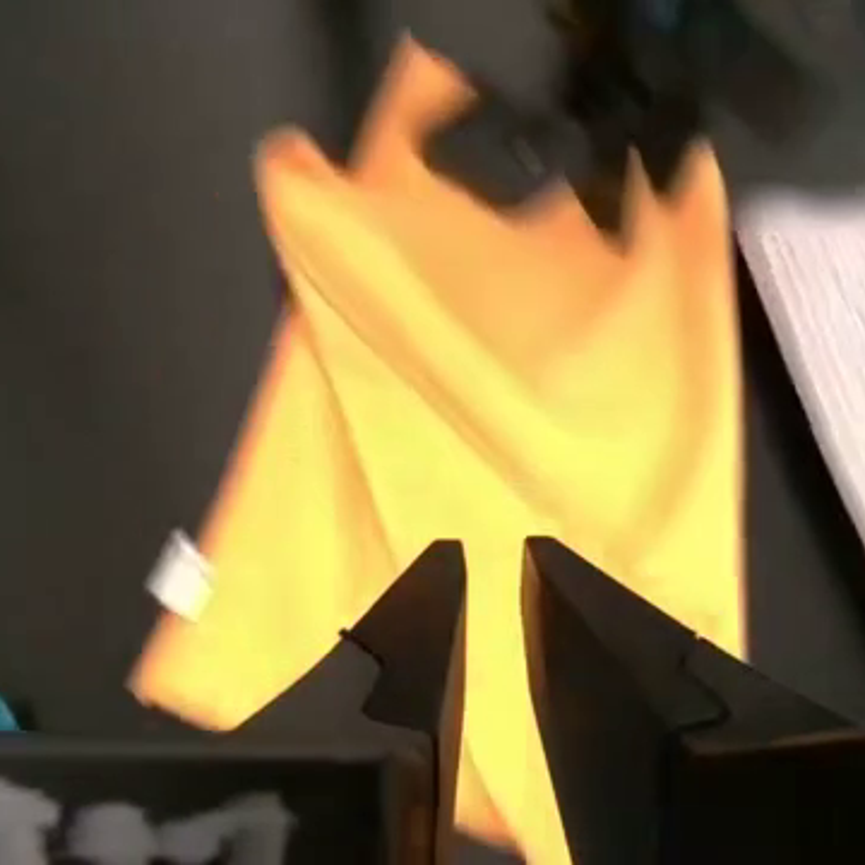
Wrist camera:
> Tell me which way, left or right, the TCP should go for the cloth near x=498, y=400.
Right
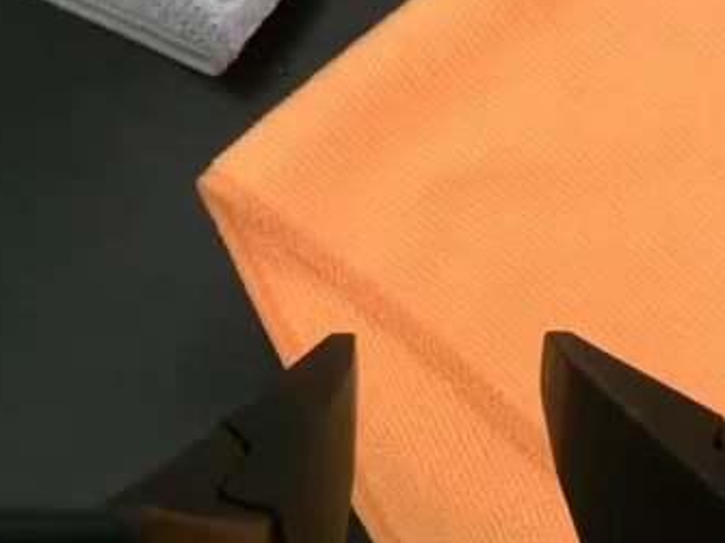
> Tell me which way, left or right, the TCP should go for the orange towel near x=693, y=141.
Right
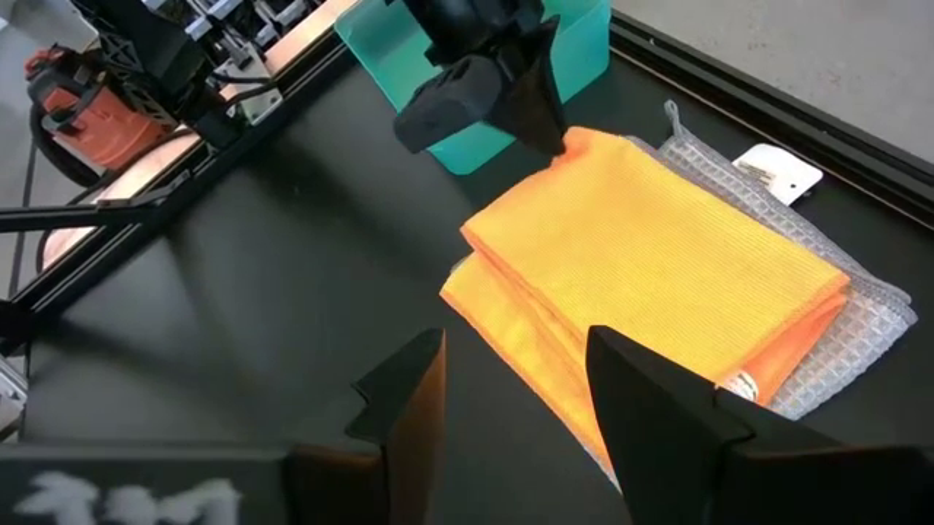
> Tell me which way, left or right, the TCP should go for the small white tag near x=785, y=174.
Right
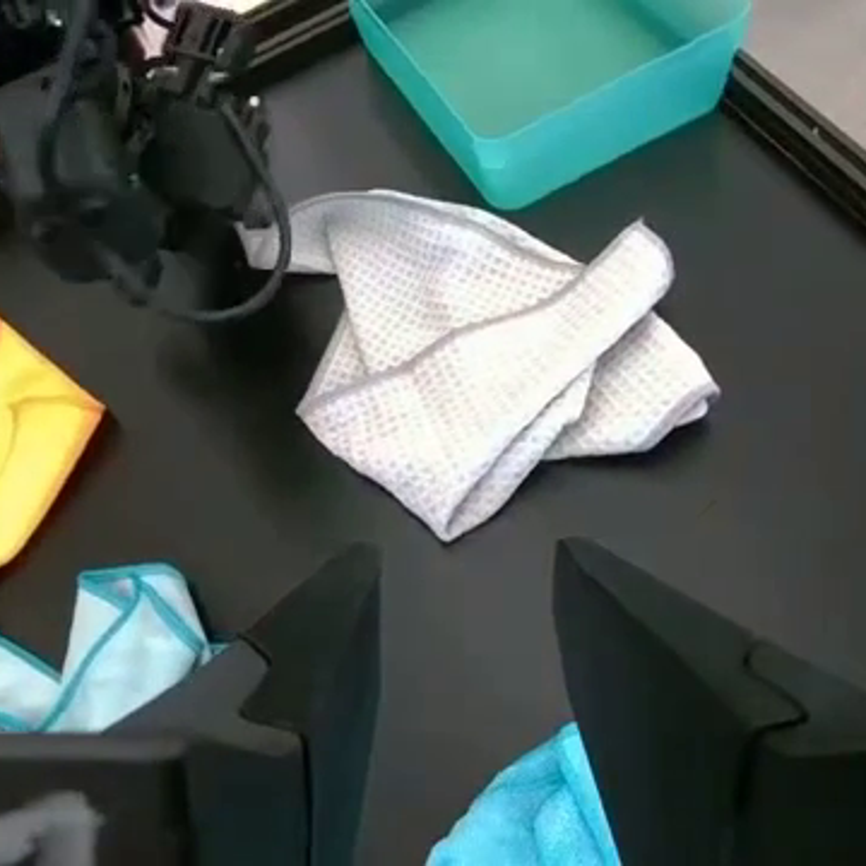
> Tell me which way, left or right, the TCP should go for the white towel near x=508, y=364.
Right
